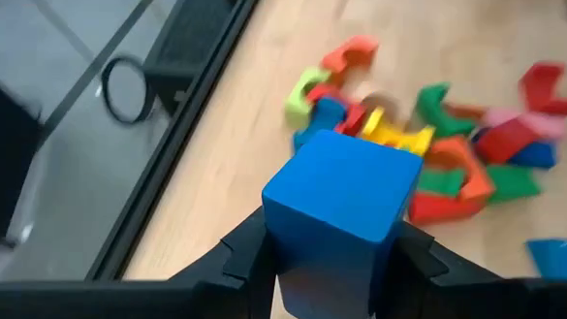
Measured from the camera, is point (295, 282) farther than the blue block at (335, 220)? Return a boolean. True
Which of these two is further from the camera: point (89, 68), point (292, 49)? point (89, 68)
Given point (286, 166) and point (422, 182), return the one farther from the camera. point (422, 182)
Report the depth value at point (19, 155). (Unit: centimeters) Round it. Leave out the unit. 125
So how far away from us is point (321, 179) in this picture? (Unit: centimeters) Round it. Leave out the unit. 8
What distance separates the blue block at (335, 220) from point (295, 282)? (Unit: centimeters) Round it. Leave out the unit. 3
